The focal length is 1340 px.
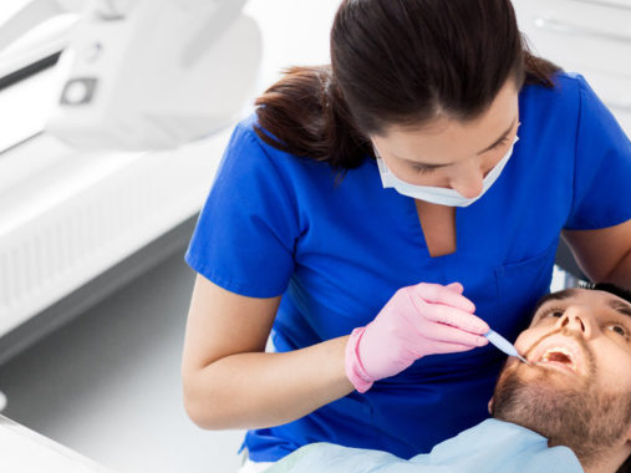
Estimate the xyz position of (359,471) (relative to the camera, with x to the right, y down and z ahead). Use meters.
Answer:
(0.05, 0.28, 1.61)

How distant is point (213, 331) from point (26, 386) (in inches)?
55.9

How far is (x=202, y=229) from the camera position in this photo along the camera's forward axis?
5.47 feet

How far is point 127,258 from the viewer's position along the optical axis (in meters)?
3.37

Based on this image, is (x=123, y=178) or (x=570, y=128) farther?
(x=123, y=178)

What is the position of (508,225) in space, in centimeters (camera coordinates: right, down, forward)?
(25, -1, 172)

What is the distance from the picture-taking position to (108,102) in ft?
2.69

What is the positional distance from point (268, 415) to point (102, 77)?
89 centimetres

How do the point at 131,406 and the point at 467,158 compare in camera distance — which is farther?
the point at 131,406

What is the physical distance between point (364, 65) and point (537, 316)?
0.51 meters

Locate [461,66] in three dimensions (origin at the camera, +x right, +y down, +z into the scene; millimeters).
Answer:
(150, -174, 1391)

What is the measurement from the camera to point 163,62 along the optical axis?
849mm

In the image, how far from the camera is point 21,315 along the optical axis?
2.91 meters

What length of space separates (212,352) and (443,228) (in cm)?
33

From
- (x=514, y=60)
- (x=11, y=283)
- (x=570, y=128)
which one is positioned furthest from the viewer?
(x=11, y=283)

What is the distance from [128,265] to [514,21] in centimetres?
206

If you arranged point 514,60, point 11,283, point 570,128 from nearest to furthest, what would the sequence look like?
point 514,60
point 570,128
point 11,283

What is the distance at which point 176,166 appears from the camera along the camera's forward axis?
3358 millimetres

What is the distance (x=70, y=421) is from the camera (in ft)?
9.50

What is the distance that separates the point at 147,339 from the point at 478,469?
5.52 ft

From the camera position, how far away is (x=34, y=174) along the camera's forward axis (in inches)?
119

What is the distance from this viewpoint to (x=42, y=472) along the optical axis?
128 centimetres
